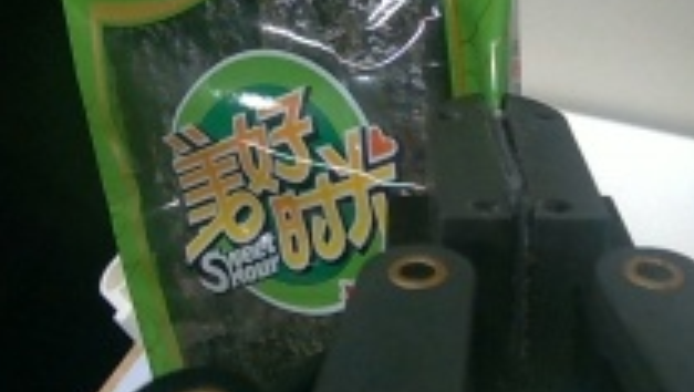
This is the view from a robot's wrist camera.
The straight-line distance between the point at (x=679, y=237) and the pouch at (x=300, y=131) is 18.5 cm.
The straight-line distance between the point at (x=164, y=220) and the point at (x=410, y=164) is 4.9 cm.
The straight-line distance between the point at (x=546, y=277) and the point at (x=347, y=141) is 5.3 cm.
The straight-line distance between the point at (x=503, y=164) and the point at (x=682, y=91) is 20.3 cm.
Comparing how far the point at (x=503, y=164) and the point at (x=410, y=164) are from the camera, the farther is the point at (x=410, y=164).
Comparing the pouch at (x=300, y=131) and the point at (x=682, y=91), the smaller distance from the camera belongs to the pouch at (x=300, y=131).
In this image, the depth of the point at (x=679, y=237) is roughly 25.6 cm.
